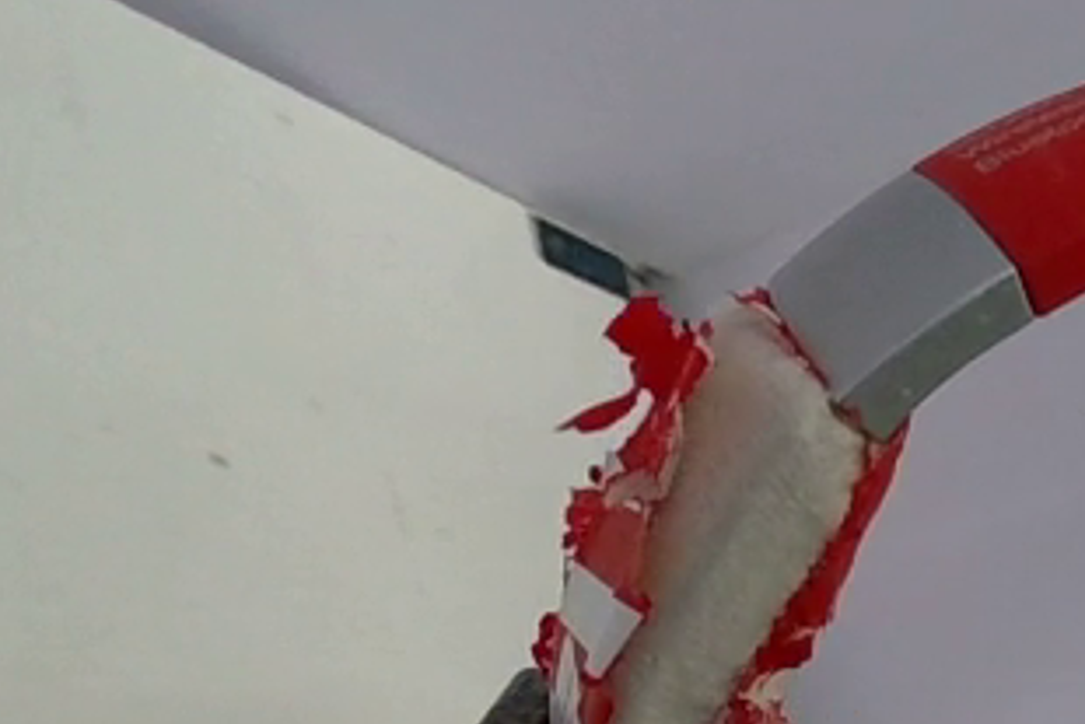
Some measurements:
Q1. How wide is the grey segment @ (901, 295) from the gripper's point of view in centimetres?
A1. 1.4 centimeters

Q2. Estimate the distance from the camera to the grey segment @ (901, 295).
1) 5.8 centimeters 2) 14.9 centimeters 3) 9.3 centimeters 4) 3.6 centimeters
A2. 3

